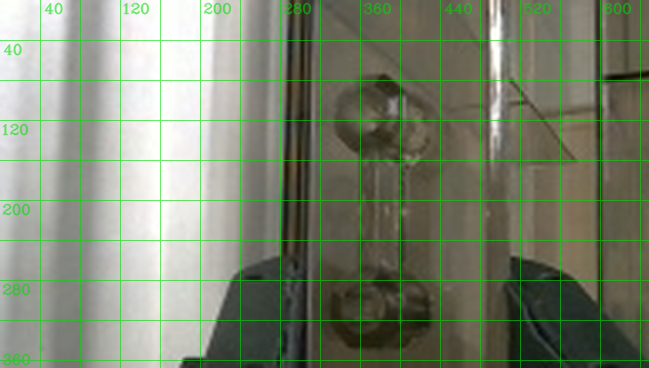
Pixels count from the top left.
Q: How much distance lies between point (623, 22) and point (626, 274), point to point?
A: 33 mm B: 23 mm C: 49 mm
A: C: 49 mm
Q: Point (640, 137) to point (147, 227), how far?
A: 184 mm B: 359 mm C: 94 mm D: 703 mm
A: C: 94 mm
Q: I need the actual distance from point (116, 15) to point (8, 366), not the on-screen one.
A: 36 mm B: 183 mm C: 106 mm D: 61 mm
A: D: 61 mm
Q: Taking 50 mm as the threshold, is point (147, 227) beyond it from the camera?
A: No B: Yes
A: B: Yes
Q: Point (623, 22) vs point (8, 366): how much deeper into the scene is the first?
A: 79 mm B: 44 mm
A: B: 44 mm
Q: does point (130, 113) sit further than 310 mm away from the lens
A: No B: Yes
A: A: No
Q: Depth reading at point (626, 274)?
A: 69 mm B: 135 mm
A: B: 135 mm
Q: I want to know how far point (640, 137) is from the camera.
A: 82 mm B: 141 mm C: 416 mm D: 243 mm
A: B: 141 mm
